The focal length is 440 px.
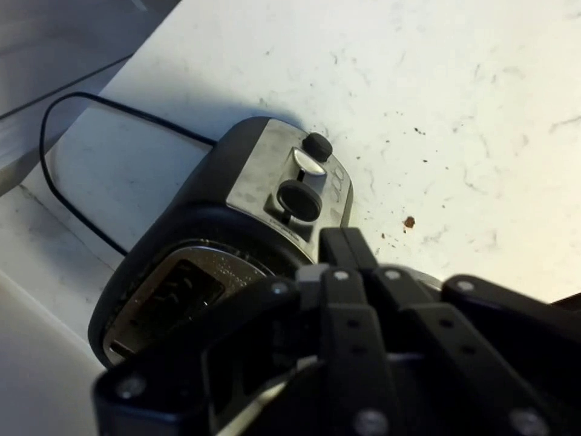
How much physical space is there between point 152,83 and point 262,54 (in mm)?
121

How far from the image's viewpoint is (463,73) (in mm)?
397

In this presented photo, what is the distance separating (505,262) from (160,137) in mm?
394

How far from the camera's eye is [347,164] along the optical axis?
18.05 inches

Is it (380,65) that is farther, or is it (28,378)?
(28,378)

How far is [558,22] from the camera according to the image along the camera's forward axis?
366mm

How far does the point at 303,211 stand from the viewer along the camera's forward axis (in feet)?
1.068

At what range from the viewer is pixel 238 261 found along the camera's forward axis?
29.8 cm

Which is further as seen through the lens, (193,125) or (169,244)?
(193,125)

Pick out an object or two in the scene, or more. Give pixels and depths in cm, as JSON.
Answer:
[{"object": "round dial", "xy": [318, 147], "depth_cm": 40.2}, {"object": "black oval knob", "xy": [299, 200], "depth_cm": 32.2}]

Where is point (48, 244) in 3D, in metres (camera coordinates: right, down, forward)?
(-0.305, 0.033, 0.540)

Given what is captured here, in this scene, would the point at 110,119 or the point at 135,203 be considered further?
the point at 135,203

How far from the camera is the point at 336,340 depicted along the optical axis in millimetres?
92

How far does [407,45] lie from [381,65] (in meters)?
0.026

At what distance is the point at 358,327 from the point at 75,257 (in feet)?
1.807

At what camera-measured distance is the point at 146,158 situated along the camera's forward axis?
49.6cm

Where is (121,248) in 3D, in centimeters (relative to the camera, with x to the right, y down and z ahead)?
(-22.3, 4.0, 57.4)

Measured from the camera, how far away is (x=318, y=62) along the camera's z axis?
1.349 feet
